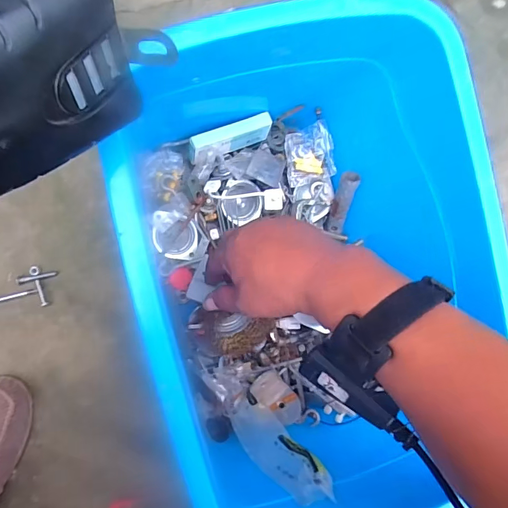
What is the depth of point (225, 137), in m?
0.44
